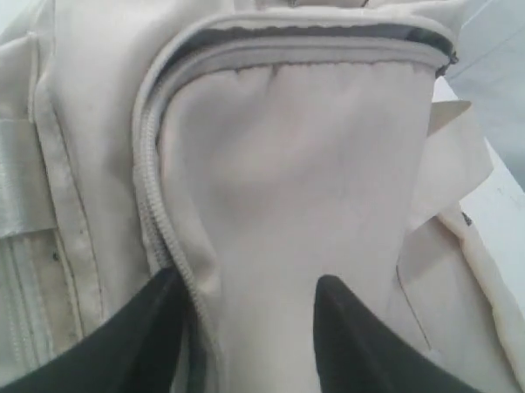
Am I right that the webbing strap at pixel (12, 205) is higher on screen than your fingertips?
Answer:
yes
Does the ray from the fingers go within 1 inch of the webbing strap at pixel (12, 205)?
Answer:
no
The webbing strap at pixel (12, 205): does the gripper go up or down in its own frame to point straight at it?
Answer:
up
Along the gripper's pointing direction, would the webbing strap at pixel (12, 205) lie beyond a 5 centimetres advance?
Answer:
no
